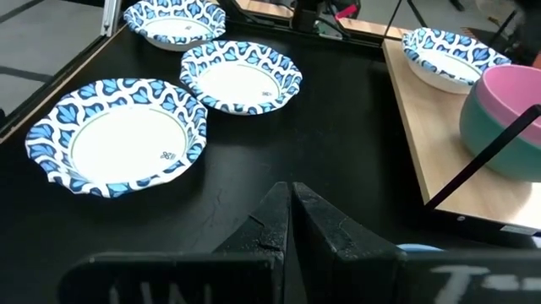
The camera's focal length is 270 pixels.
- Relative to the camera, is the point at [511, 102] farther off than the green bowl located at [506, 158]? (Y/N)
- Y.
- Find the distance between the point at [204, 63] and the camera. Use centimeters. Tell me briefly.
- The z-distance from the camera to the point at [204, 63] is 44.4 centimeters.
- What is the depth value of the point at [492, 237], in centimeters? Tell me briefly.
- Relative to the camera, the point at [492, 237] sits at a depth of 30.8 centimeters.
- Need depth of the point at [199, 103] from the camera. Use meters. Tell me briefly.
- Measured from the camera, the point at [199, 103] is 0.343 meters away.
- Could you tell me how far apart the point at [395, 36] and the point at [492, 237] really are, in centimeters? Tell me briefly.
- The estimated distance from the point at [492, 237] to the point at [395, 36] is 49.9 centimeters.
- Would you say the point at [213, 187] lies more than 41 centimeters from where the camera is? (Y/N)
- N.
